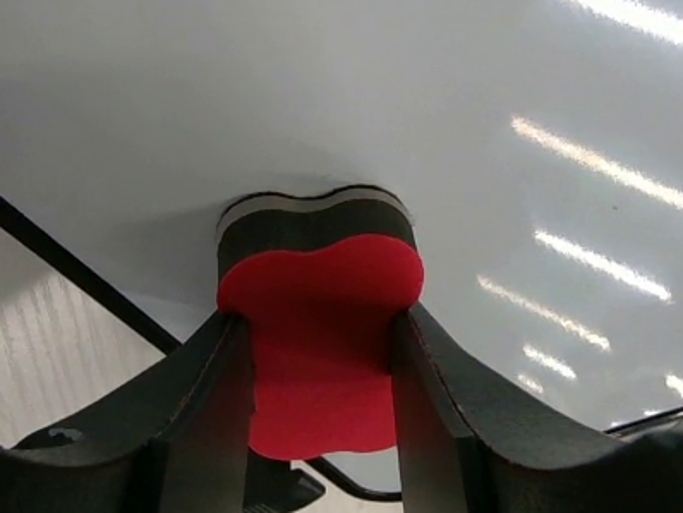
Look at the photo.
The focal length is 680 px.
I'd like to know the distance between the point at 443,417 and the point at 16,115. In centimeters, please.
The distance is about 10.2 cm.
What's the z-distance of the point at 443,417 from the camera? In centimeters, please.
That's 8.4 cm.
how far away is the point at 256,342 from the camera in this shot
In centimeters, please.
Looks like 13.7 cm.
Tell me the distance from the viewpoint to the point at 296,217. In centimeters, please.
Its depth is about 14.0 cm.
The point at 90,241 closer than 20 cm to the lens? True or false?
True.
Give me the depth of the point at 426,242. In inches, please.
6.3 in from the camera.
